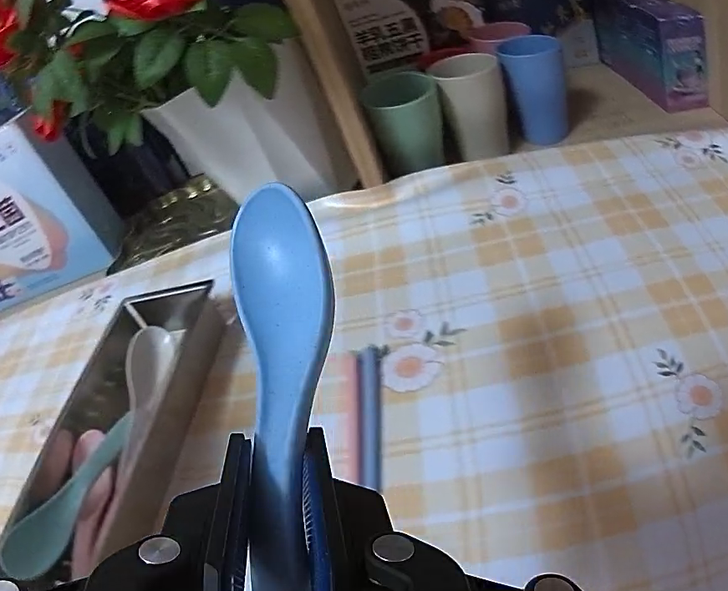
From where the picture was taken, point (196,346) is about 35.1 cm away.
From the lens, point (319,573) is about 7.5 cm away.
Point (173,155) and point (319,573) sit about 73.6 cm from each other.
Point (173,155) appears at a camera distance of 71.0 cm.
The picture puts point (302,254) at a depth of 13.3 cm.
Point (532,208) lies at roughly 39.8 cm from the camera.
